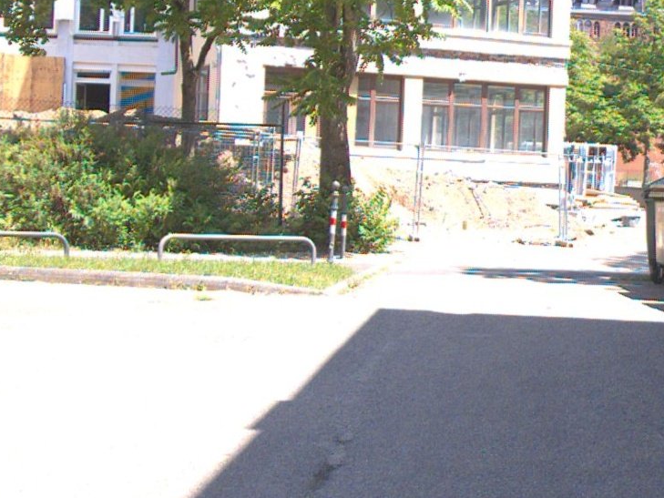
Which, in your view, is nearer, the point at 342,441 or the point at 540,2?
the point at 342,441

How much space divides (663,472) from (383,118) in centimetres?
4790

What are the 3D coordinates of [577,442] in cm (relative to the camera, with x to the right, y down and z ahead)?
(130, 98, 775)

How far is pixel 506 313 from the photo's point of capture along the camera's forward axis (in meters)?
14.1

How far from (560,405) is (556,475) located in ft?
6.28

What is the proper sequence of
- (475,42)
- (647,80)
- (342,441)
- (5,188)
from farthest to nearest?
(647,80), (475,42), (5,188), (342,441)

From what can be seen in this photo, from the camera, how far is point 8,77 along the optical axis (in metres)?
56.3

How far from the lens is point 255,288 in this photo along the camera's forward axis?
15574mm

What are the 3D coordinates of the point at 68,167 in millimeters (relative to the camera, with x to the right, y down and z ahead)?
(-3896, -1181, 22411)

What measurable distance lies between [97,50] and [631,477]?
50.5 meters

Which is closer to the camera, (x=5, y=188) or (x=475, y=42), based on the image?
(x=5, y=188)

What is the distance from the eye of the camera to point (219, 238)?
22398 millimetres

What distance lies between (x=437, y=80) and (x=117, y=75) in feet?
39.9

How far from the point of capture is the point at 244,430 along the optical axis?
8.10 meters

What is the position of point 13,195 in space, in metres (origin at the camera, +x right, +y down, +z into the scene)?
(-4.68, -0.78, 22.35)

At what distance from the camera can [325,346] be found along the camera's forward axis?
37.7ft

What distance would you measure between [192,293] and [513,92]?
130 feet

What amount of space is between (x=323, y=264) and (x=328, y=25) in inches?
184

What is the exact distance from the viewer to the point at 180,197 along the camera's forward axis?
2211 cm

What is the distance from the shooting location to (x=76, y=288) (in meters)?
15.6

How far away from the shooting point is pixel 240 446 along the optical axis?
7.74 meters

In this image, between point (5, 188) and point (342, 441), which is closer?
point (342, 441)

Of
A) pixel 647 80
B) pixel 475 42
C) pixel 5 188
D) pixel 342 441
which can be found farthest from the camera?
pixel 647 80
